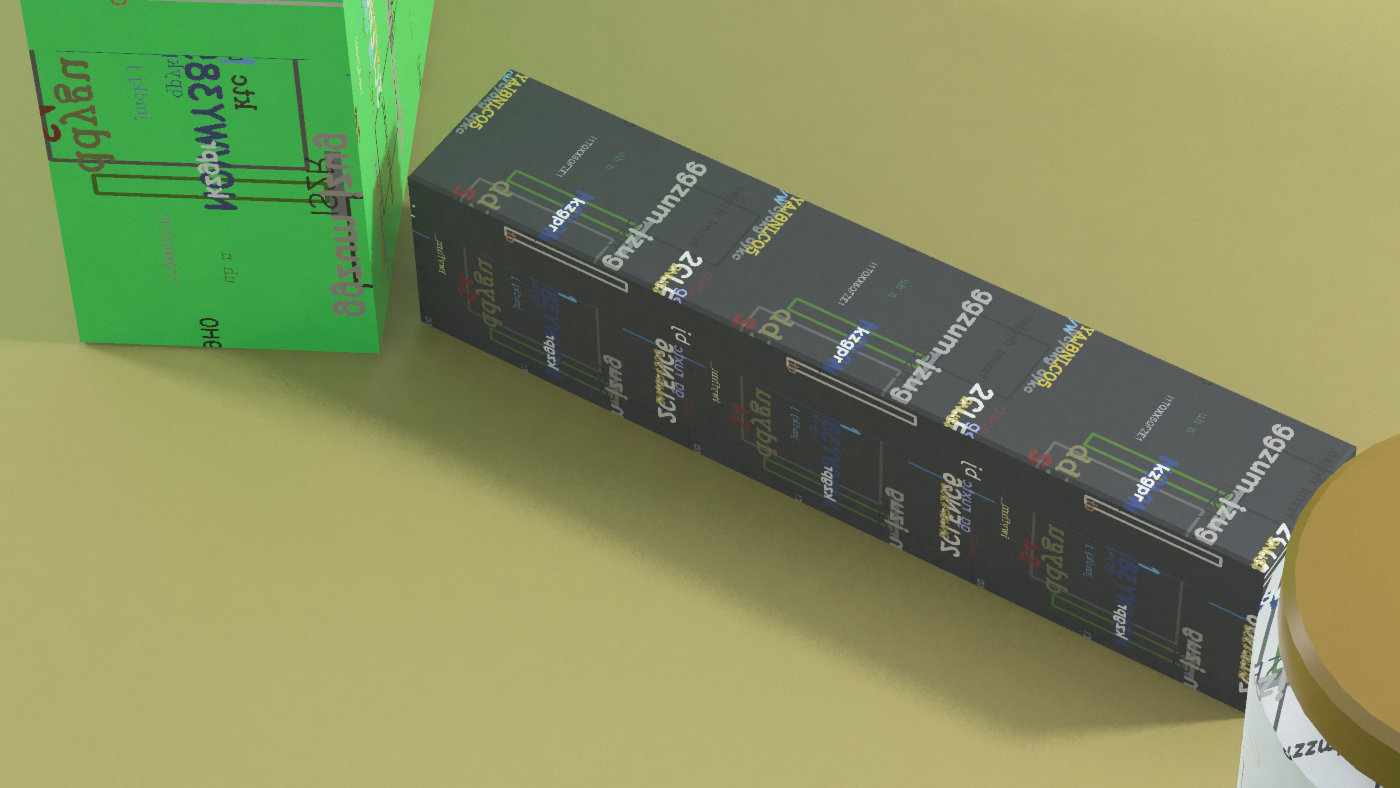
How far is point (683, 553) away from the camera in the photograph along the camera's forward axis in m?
0.931

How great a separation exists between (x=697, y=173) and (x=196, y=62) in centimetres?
10.5

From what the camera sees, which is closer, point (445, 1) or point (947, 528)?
point (947, 528)

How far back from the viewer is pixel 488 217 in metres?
0.934

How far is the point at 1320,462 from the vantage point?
885mm

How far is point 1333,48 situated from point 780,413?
0.585 ft

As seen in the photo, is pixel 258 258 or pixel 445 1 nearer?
pixel 258 258

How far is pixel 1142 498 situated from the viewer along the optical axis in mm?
880

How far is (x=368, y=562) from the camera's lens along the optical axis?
0.931m

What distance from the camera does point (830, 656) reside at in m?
0.913

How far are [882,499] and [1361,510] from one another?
0.497 feet

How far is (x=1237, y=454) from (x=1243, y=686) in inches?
1.79

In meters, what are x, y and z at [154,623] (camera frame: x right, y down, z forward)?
(-0.108, 0.045, 0.922)

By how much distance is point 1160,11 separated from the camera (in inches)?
40.63

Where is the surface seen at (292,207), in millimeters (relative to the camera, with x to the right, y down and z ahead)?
(-82, -37, 936)

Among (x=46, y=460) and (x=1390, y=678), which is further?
(x=46, y=460)

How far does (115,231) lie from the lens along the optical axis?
0.945m

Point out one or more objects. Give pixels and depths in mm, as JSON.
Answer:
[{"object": "box", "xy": [866, 379], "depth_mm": 901}]
